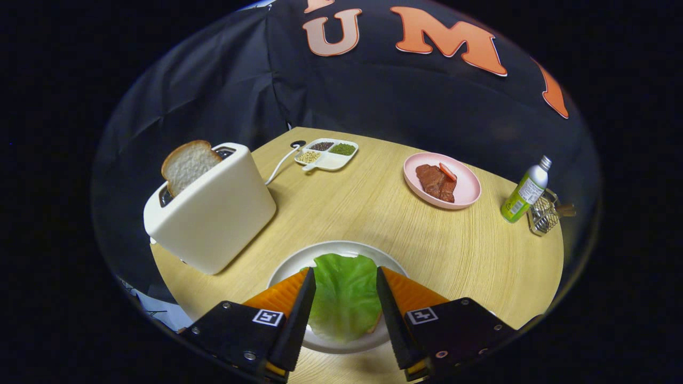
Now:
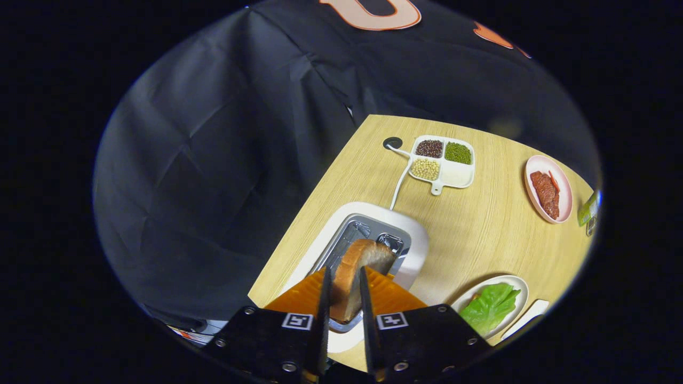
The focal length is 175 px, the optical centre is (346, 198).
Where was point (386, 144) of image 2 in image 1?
[293, 144]
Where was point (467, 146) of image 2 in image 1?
[354, 146]
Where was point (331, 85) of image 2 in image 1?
[280, 100]
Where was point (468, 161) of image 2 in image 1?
[348, 154]
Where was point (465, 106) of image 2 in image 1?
[378, 123]
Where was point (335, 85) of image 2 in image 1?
[284, 101]
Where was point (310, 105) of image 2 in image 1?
[258, 114]
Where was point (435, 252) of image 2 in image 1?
[288, 214]
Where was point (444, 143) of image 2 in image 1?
[335, 143]
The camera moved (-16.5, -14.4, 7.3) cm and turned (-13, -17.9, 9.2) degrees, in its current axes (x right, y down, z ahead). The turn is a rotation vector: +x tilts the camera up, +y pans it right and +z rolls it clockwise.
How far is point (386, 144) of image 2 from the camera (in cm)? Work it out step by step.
Match in image 1: (293, 144)
Lens distortion: too large to triangulate
Depth by eye ≈ 45.4 cm
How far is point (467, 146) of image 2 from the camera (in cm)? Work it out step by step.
Match in image 1: (354, 146)
Lens distortion: too large to triangulate
Depth by eye ≈ 33.4 cm
